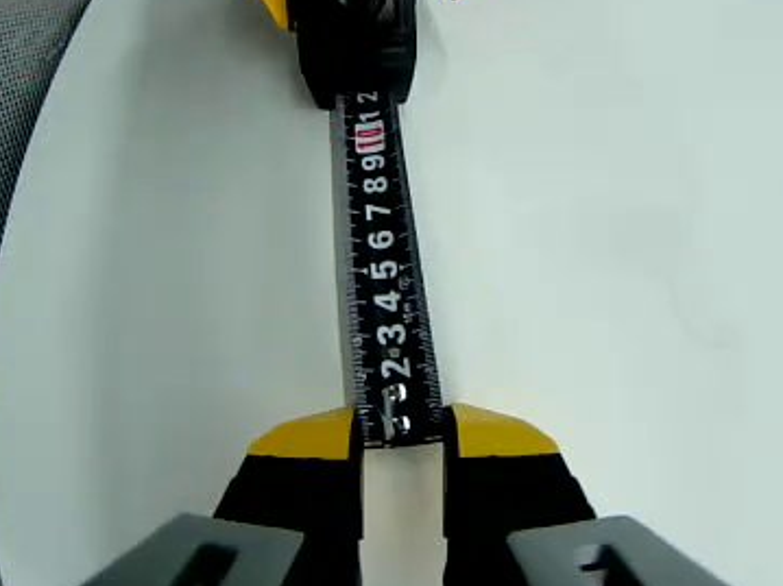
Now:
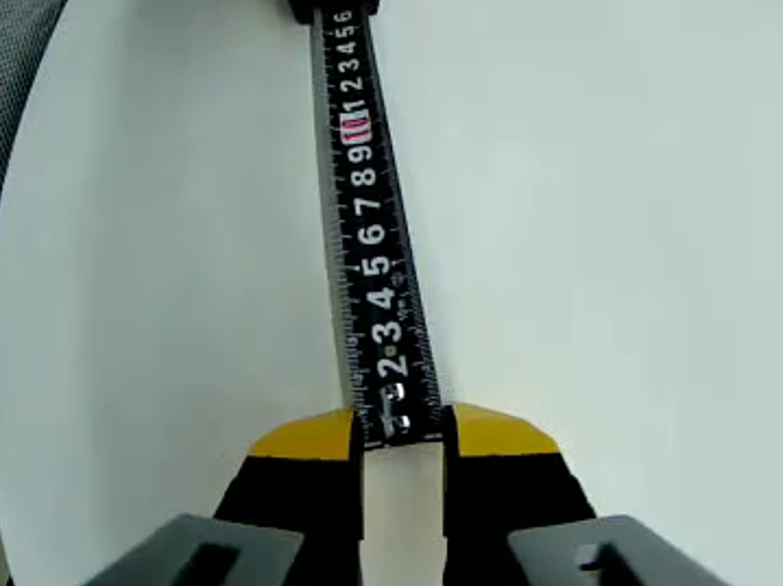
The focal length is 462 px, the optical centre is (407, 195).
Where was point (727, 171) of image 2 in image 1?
[769, 272]
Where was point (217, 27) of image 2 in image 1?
[229, 96]
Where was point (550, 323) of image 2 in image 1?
[587, 450]
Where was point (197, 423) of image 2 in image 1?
hidden
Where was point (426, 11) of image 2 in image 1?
[461, 91]
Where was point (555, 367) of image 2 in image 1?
hidden
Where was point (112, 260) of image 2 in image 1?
[119, 361]
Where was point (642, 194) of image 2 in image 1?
[686, 307]
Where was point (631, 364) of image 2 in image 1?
[663, 485]
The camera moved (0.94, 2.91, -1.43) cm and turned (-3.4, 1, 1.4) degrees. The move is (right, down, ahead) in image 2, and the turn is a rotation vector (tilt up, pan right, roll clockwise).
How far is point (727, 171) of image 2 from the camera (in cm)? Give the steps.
Match in image 1: (769, 272)
Lens distortion: too large to triangulate
Depth ≈ 16.0 cm
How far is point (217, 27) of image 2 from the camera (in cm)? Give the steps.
Match in image 1: (229, 96)
Lens distortion: too large to triangulate
Depth ≈ 19.9 cm
